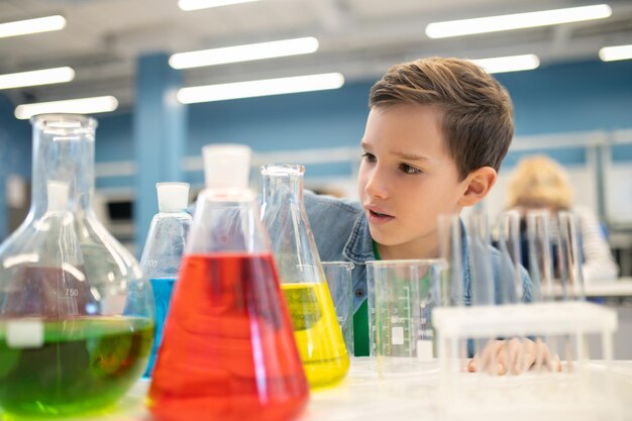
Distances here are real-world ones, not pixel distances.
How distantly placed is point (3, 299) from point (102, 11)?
17.3 ft

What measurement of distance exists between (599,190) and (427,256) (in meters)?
4.67

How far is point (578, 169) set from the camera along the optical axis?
17.0 feet

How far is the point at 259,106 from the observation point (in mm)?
7074

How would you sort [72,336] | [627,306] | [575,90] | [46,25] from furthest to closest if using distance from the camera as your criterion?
[575,90], [46,25], [627,306], [72,336]

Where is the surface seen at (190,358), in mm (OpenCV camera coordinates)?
(-81, 96, 388)

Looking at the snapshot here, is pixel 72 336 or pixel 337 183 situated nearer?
pixel 72 336

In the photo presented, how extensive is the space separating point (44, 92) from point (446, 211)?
7.56 meters

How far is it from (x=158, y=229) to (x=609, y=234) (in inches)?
207

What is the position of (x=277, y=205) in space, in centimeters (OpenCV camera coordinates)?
(-4, 0, 57)

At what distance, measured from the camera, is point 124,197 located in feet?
20.9

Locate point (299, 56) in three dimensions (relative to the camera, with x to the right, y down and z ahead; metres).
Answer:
(-0.17, -1.58, 6.13)

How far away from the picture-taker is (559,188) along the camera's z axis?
309 cm

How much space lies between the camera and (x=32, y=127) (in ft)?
1.52

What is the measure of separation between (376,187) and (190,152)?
6751mm

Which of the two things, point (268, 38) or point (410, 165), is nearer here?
point (410, 165)

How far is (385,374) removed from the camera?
1.84 ft

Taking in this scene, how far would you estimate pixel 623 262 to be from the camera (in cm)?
457

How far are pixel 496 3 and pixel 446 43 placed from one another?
91 cm

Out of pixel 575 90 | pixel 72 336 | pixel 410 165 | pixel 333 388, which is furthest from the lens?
pixel 575 90

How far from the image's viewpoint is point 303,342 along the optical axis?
0.51m

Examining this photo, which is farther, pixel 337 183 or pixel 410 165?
pixel 337 183

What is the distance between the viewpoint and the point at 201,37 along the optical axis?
18.6 feet
